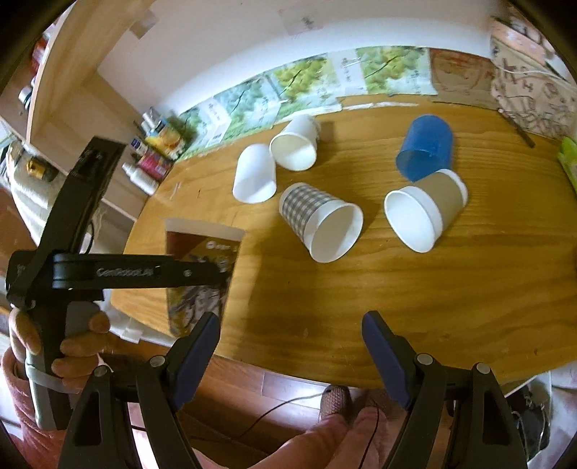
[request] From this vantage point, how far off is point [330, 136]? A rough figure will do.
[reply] about 14 inches
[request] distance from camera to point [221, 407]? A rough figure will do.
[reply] about 38 inches
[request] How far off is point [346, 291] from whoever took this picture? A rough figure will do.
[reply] about 9 inches
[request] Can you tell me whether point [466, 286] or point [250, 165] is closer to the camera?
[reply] point [466, 286]
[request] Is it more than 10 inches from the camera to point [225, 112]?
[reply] yep
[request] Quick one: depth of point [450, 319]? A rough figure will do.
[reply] about 7 inches
